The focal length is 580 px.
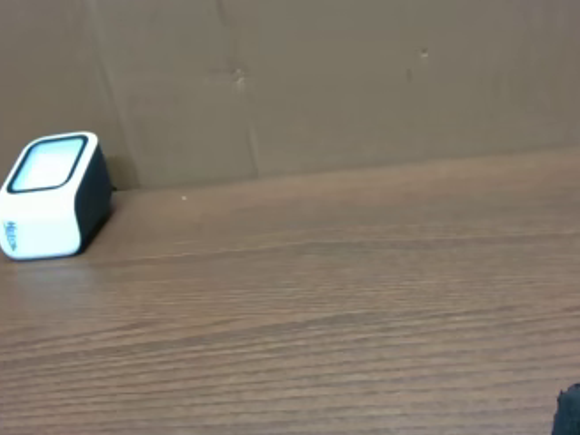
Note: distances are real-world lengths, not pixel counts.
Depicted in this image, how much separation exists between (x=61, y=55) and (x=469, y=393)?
546mm

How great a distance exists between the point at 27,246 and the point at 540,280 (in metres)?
0.46

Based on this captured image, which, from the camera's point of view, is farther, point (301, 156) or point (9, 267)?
point (301, 156)

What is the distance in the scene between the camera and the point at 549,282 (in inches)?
16.01

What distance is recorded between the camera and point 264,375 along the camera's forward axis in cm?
37.1

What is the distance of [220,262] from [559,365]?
0.28 meters

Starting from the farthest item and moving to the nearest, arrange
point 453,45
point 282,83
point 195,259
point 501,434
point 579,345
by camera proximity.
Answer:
point 282,83 → point 453,45 → point 195,259 → point 579,345 → point 501,434

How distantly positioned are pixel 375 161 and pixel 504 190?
0.15 m

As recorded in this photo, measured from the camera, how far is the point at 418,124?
60.6 cm

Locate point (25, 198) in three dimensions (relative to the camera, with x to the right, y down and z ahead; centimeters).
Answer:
(-25.7, -1.8, 55.1)

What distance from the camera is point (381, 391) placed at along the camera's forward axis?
0.34 m

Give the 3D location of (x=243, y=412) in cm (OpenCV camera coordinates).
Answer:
(-2.8, 11.7, 34.6)

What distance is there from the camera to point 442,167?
1.977 feet

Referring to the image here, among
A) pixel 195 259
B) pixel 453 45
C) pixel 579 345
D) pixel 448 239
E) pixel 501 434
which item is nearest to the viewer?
pixel 501 434

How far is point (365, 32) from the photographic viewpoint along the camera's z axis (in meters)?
0.57

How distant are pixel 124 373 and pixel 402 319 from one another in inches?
7.67

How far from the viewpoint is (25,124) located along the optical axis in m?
0.68

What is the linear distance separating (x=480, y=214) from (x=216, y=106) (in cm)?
30.3

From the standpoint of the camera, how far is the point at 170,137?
65.7cm

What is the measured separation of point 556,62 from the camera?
55.6 centimetres

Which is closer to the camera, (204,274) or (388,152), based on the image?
(204,274)

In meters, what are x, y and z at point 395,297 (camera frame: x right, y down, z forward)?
(0.076, 0.058, 0.420)

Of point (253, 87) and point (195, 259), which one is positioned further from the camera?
point (253, 87)
